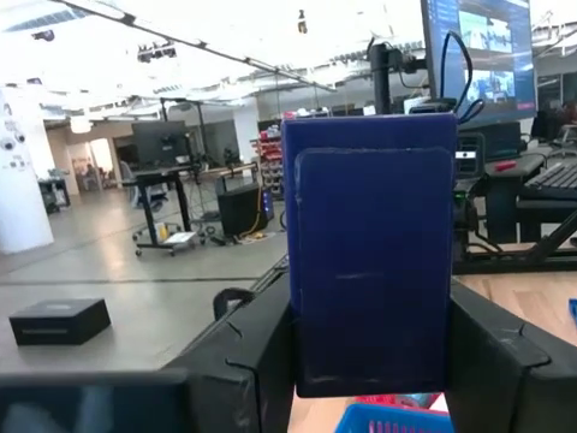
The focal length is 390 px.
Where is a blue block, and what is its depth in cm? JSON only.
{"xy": [369, 164], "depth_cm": 7.9}
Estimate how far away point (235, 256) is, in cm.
392.5
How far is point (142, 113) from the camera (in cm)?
524.9
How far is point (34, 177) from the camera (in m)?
4.950
